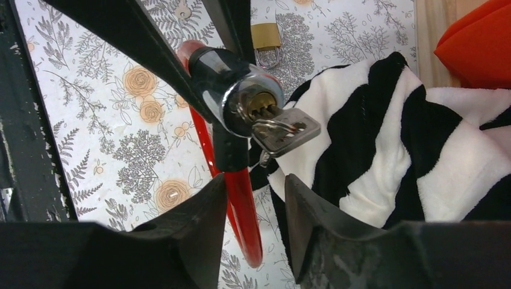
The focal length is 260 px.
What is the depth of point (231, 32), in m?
0.105
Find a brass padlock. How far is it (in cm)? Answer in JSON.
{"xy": [265, 34], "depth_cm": 32.4}
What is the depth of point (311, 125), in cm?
7.8
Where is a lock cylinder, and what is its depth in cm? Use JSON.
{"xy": [240, 90], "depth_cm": 8.6}
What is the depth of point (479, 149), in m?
0.218
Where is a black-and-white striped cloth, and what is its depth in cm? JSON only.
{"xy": [405, 159], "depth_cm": 23.8}
